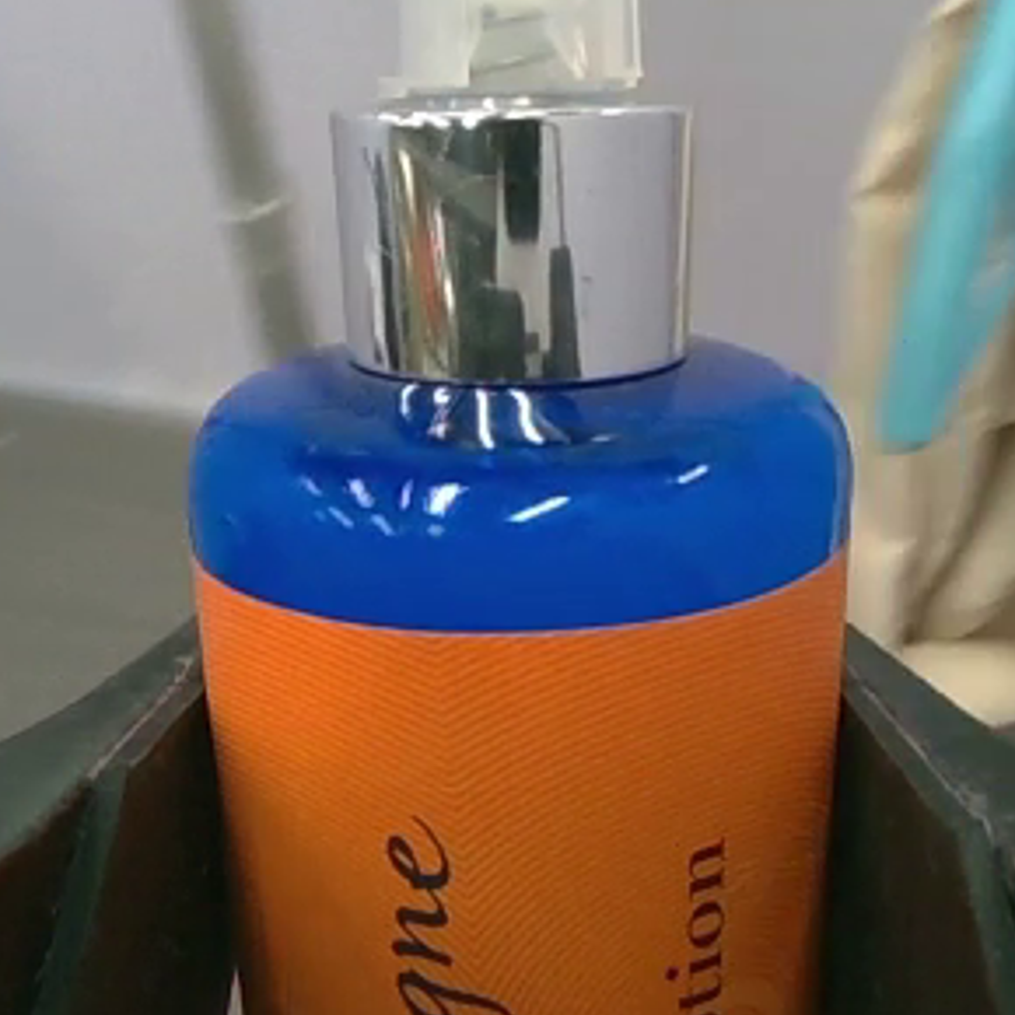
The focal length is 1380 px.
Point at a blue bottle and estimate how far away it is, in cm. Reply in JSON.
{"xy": [523, 533], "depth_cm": 9.2}
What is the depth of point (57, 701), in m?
0.698
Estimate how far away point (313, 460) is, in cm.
9.7
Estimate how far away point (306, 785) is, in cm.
10.1
